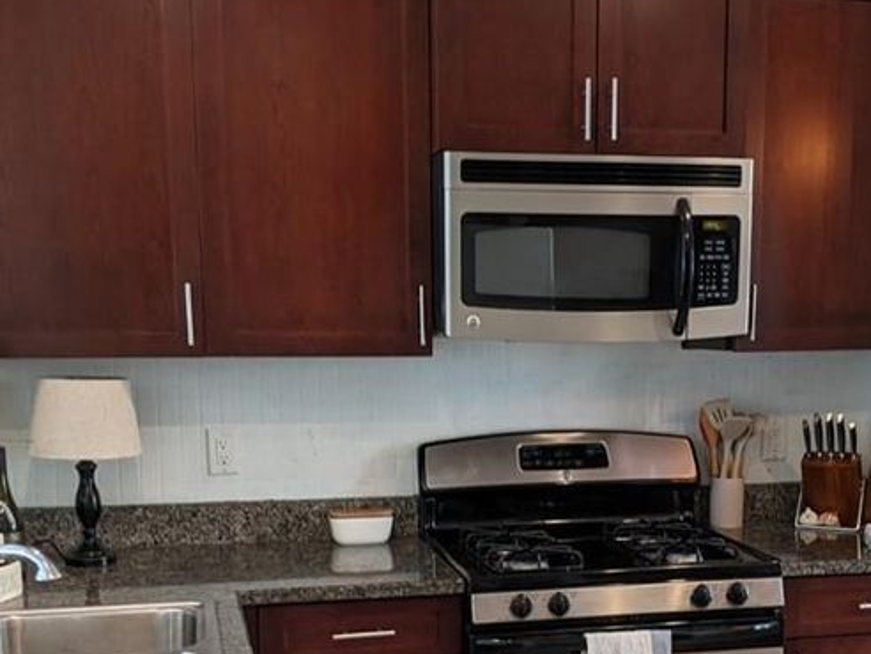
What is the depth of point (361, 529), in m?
3.189
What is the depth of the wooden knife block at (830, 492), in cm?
346.3
